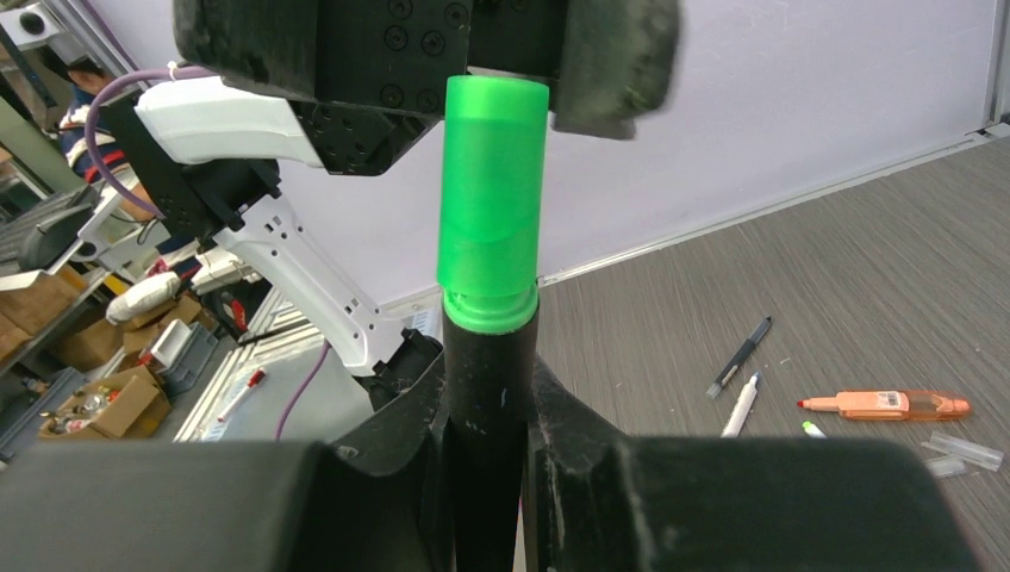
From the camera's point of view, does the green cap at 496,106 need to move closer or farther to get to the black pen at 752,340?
Farther.
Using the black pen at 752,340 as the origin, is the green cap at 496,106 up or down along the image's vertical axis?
Up.
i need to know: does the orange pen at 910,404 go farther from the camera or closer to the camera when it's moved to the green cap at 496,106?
Closer.
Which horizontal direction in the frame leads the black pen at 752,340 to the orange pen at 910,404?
Right.
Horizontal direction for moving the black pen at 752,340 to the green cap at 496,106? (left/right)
Left.
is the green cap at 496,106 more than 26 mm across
Nope.
